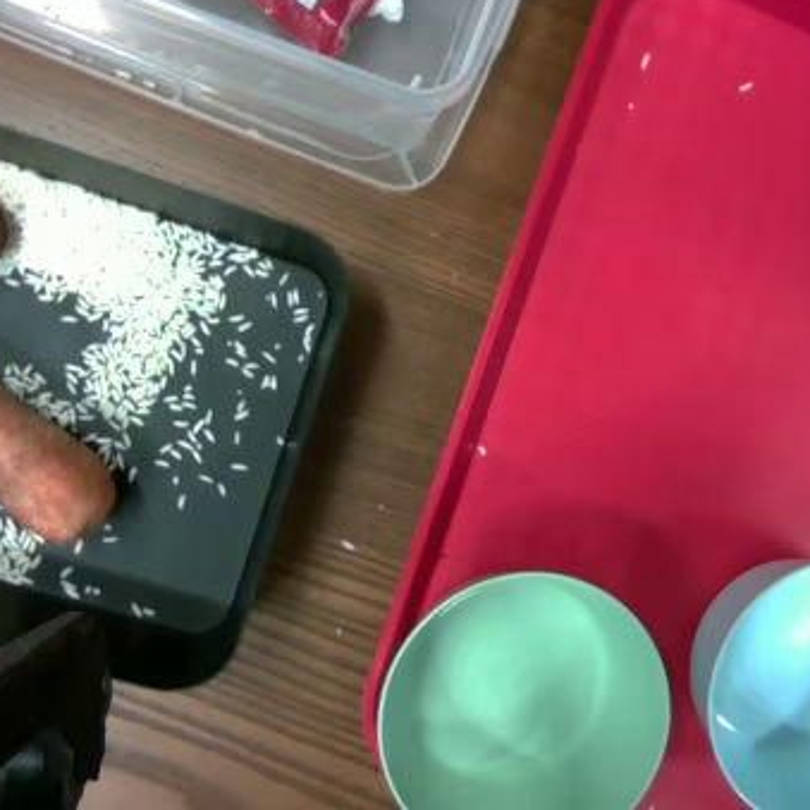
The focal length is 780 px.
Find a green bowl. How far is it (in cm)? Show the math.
Position in the image: (526, 713)
Edges: (383, 691), (667, 691)
Apparent span = 667 − 383 = 284 px
Real span ≈ 12.0 cm
Depth = focal length × real span / apparent span = 780 × 12.0 / 284 = 33.0 cm
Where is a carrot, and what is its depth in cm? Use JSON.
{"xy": [39, 467], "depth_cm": 29.0}
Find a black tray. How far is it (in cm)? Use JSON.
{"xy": [166, 655], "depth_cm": 32.7}
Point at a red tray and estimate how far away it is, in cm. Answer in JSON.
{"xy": [799, 154], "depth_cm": 37.4}
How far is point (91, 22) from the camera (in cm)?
30.4
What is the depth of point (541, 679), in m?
0.352
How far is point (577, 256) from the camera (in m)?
0.357
